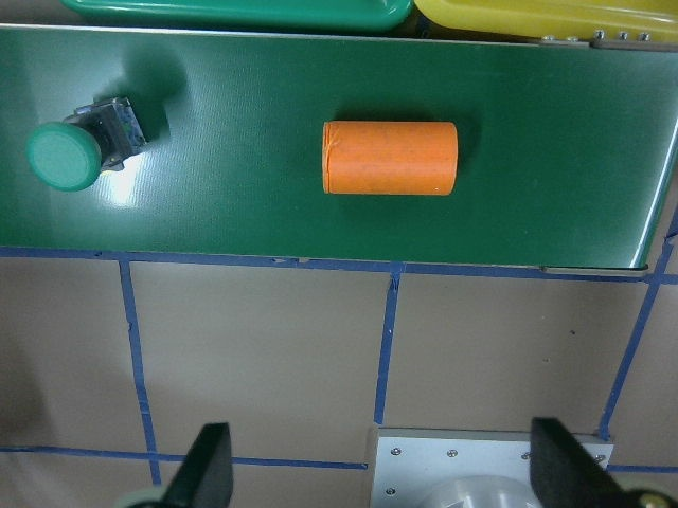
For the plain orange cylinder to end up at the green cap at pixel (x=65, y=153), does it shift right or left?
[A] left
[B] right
[A] left
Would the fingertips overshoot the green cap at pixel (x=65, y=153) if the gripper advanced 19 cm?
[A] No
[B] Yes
[B] Yes
